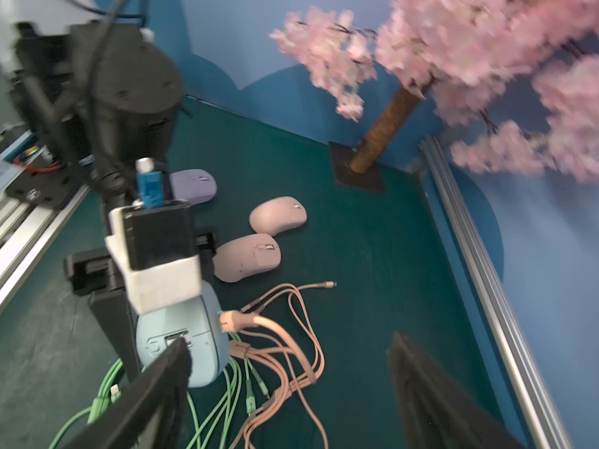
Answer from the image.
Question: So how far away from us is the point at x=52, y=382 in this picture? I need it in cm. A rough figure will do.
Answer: 27 centimeters

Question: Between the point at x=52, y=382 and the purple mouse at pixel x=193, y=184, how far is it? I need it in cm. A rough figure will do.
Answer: 29 centimeters

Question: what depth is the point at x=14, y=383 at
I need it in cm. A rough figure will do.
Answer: 26 centimeters

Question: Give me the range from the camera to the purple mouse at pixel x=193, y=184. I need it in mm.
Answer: 428 millimeters

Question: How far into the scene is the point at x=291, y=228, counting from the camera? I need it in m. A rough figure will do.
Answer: 0.49 meters

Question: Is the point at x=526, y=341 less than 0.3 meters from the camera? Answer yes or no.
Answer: No

